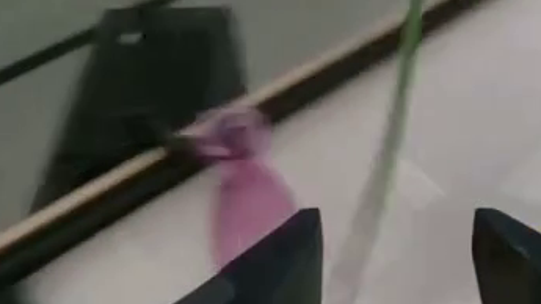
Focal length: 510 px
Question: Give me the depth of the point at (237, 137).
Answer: 10.6 in

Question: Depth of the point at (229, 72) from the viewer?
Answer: 35.1 in

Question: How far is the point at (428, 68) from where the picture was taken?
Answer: 18.5 in

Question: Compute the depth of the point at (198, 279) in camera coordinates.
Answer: 14.8 in

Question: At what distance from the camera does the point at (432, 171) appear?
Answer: 15.9 in

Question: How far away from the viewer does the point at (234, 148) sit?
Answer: 10.6 in

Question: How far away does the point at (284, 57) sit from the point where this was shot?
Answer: 65.4 in

